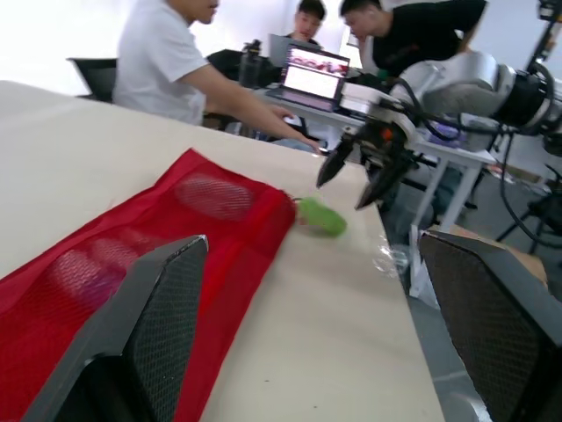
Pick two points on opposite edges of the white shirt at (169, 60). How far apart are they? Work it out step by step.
Real span: about 24.4 cm
Endpoints: (118, 55), (205, 65)
Span in pixels = sqrt((205 - 118)^2 + (65 - 55)^2) = 88 px
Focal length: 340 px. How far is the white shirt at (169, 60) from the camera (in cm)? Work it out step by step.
Depth = focal length * real span / span in pixels = 340 * 24.4 / 88 = 94.3 cm
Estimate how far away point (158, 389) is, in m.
0.07
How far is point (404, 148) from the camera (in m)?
0.39
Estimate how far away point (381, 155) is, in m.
0.40
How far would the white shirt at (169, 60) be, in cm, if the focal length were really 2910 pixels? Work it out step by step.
Depth = focal length * real span / span in pixels = 2910 * 24.4 / 88 = 806.9 cm
